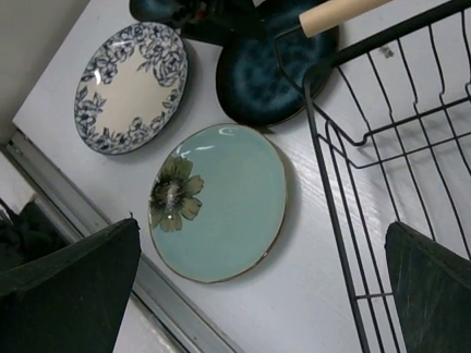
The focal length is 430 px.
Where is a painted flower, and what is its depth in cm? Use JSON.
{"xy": [172, 199], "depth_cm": 56.5}
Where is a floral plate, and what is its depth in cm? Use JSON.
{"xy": [131, 87], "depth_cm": 65.5}
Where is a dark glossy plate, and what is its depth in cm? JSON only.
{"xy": [254, 95], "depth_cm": 55.6}
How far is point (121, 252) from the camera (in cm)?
13.2
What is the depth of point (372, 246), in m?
0.457
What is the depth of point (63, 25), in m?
0.768
